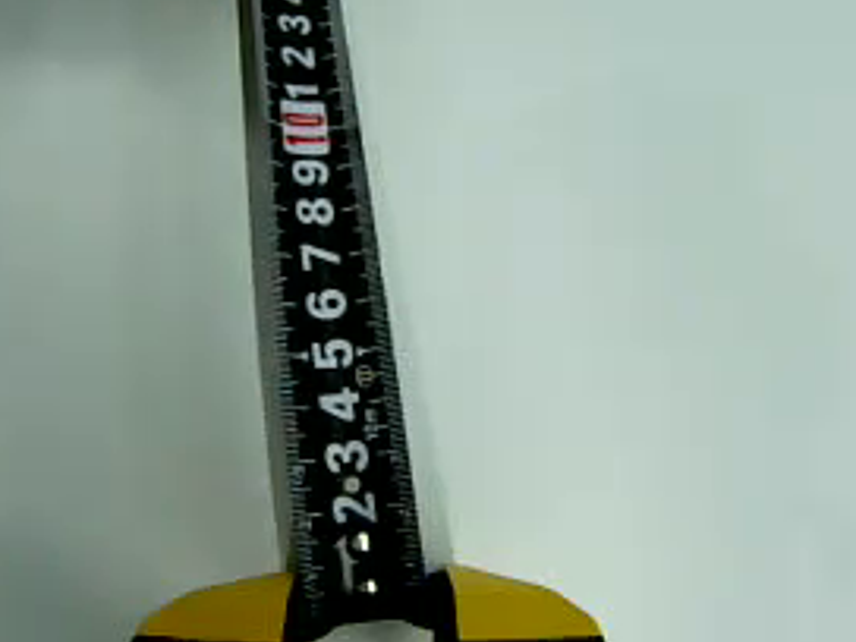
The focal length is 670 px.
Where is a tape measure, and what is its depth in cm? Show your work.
Location: (332, 360)
Edge pixels: (262, 278), (377, 262)
Apparent size = √((377 − 262)² + (278 − 262)²) = 116 px
True size ≈ 2.2 cm
Depth = focal length × true size ÷ apparent size = 670 × 2.2 ÷ 116 = 12.7 cm
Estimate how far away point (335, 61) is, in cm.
14.4
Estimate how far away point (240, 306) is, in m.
0.144
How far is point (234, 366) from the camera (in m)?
0.140
